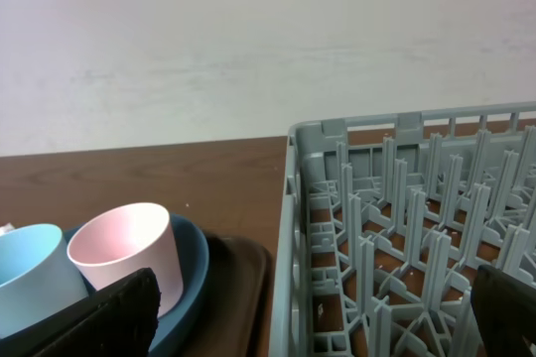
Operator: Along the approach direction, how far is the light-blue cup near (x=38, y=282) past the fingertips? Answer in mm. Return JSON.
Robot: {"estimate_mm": 105}
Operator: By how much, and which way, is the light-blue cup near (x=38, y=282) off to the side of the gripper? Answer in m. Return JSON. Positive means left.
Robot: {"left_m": 0.196}
